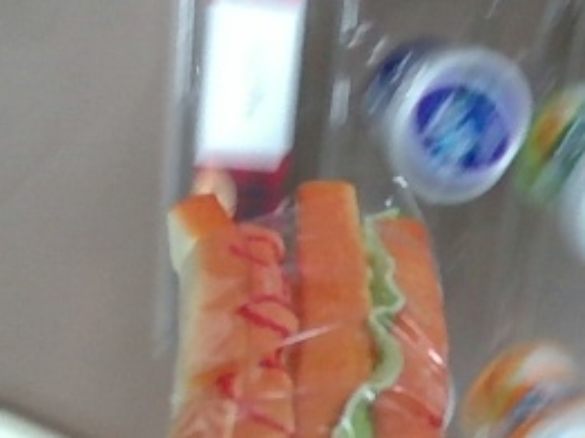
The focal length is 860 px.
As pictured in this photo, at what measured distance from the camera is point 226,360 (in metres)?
0.141

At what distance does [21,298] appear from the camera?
540 millimetres

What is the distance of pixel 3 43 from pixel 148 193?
11.5cm

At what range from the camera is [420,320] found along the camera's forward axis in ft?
0.499

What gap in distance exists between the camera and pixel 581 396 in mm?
359

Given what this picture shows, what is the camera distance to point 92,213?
0.527m

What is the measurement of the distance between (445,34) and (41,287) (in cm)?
28.7

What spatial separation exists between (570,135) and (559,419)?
11.5 centimetres

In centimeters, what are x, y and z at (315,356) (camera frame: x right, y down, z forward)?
(0.4, 2.3, 14.3)

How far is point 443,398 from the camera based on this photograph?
0.452 feet

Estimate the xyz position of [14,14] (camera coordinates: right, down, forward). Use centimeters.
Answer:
(-15.1, -11.2, 49.0)

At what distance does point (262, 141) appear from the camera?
1.335 feet

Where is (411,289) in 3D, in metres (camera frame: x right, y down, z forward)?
(0.023, 0.013, 0.160)

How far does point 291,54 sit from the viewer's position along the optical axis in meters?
0.396

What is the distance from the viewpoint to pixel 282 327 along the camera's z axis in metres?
0.148

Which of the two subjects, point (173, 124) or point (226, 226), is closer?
point (226, 226)

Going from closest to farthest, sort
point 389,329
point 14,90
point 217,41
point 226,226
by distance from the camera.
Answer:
point 389,329
point 226,226
point 217,41
point 14,90

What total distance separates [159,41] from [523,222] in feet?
0.813

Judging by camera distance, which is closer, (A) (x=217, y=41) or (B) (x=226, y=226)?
(B) (x=226, y=226)

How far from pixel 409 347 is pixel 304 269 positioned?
28mm

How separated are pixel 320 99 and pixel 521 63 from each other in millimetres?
123

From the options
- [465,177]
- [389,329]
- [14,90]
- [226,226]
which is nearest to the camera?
[389,329]

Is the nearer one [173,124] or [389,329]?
[389,329]
